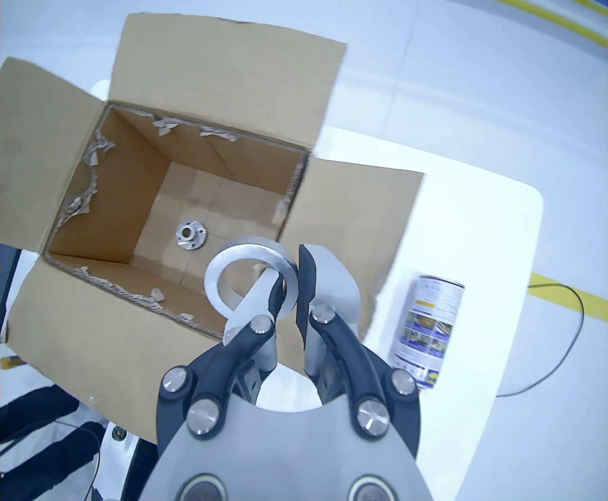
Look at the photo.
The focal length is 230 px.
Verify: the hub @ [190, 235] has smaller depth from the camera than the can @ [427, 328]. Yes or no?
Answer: no
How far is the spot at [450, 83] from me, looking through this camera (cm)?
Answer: approximately 108.6 centimeters
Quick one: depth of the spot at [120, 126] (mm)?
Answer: approximately 329 millimeters
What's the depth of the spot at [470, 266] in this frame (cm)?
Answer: approximately 38.9 centimeters
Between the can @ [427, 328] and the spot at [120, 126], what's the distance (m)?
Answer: approximately 0.544 meters
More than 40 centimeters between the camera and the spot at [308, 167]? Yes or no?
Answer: no
